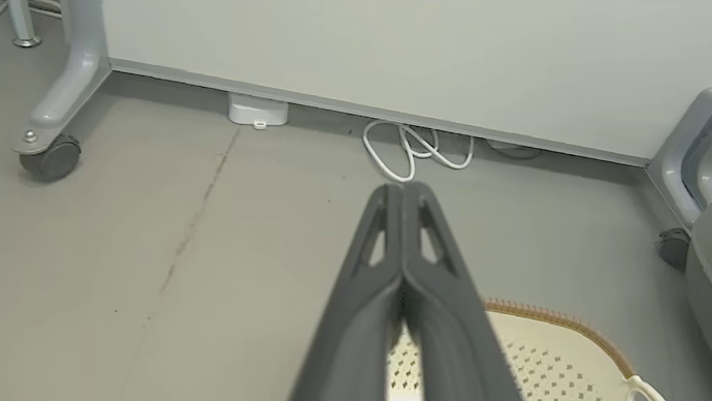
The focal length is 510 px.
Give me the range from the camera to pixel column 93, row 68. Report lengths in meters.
0.731 m
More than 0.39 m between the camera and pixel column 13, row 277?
yes
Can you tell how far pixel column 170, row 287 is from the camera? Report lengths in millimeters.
600 mm
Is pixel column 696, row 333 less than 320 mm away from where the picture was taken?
no
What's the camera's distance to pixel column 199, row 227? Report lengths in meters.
0.666 m
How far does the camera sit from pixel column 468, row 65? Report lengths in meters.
0.730 m
